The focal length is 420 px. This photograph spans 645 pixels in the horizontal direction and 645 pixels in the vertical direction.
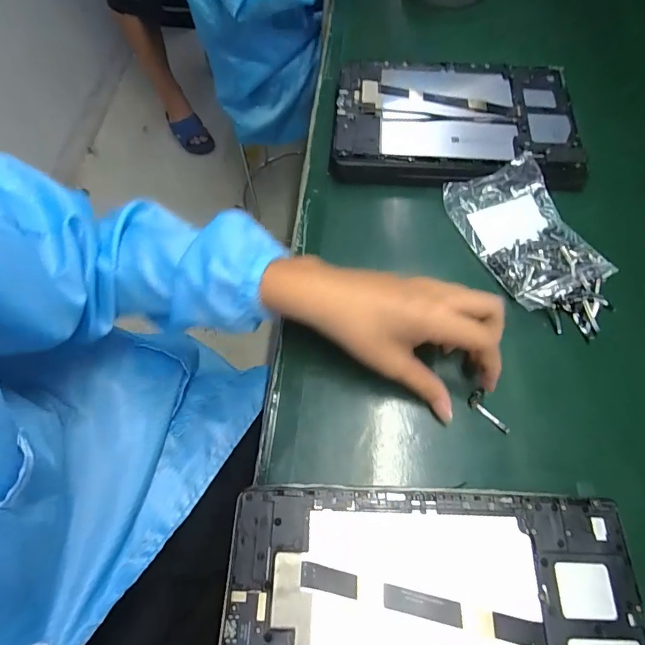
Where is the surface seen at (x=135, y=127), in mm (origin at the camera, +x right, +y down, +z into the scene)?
(-647, -675, 1475)

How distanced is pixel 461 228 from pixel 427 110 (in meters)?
0.14

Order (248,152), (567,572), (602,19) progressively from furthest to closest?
(248,152)
(602,19)
(567,572)

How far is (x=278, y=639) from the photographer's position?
0.768 ft

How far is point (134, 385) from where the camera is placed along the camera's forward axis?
1.412ft

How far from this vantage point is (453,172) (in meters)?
0.40

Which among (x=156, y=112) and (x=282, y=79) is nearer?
(x=282, y=79)

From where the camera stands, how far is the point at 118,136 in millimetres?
1479

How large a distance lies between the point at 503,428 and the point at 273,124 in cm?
81.5

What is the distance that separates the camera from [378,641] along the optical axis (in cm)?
23.4

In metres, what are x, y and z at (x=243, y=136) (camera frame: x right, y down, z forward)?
(-0.180, -0.427, 0.971)

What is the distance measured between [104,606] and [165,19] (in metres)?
2.04

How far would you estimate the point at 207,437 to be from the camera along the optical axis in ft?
1.42

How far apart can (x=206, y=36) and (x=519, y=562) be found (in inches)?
37.91

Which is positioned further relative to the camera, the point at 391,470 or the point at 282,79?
the point at 282,79

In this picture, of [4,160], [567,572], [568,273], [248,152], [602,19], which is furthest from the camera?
[248,152]

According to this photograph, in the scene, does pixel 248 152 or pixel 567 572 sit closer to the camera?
pixel 567 572

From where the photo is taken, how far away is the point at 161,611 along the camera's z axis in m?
0.39

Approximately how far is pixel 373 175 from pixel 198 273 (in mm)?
211

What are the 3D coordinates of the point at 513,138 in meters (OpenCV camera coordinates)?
(0.188, -0.181, 0.409)

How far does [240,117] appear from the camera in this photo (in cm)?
92.8

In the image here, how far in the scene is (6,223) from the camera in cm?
26.2

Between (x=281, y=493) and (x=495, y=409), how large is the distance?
6.80 inches
